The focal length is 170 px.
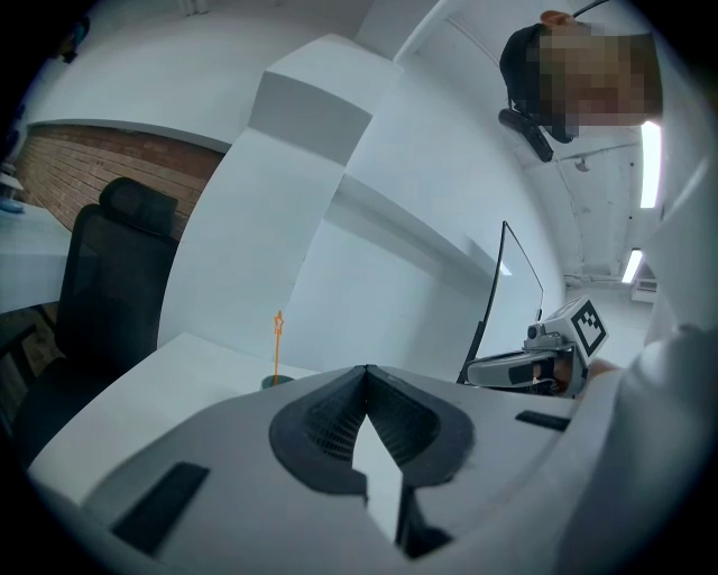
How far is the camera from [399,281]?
86.1cm

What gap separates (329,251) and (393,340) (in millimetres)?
565

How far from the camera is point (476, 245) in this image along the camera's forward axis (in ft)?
2.838

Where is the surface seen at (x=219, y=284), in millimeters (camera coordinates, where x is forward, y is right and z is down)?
(420, -423, -2)

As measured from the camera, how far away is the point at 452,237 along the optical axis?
0.782 m

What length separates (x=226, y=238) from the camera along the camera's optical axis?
0.419m

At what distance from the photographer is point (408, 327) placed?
90.5 cm

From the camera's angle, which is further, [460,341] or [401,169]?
[460,341]

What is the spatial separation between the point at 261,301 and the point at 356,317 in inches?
17.05

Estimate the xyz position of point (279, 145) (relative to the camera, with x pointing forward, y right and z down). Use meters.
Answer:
(0.448, -0.276, -0.479)

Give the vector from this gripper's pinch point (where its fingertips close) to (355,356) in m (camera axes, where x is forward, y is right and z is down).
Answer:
(0.687, -0.037, 0.298)

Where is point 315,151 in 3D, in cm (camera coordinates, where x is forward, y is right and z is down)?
(48.7, -15.6, -46.7)

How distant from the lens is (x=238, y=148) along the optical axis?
1.310ft

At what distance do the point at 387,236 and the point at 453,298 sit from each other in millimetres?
615

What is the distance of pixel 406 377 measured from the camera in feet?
0.272

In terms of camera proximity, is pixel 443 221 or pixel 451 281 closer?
pixel 443 221

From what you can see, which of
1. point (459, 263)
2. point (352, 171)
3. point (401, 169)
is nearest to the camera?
point (352, 171)

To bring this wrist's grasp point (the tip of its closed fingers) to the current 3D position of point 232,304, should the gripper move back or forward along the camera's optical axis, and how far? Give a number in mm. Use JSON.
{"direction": "forward", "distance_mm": 327}

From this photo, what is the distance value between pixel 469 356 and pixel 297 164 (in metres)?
1.052

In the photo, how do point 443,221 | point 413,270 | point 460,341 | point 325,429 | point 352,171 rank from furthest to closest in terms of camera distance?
point 460,341 > point 413,270 > point 443,221 > point 352,171 > point 325,429

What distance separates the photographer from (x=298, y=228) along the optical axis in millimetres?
497

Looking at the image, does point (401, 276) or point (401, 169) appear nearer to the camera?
point (401, 169)

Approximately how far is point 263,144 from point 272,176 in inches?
5.55

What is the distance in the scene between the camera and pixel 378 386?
8.6cm

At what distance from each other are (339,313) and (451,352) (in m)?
0.869

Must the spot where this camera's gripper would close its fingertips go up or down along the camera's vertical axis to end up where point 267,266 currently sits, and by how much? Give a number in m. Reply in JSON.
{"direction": "up", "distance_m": 0.110}

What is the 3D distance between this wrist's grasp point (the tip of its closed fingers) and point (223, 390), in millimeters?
389
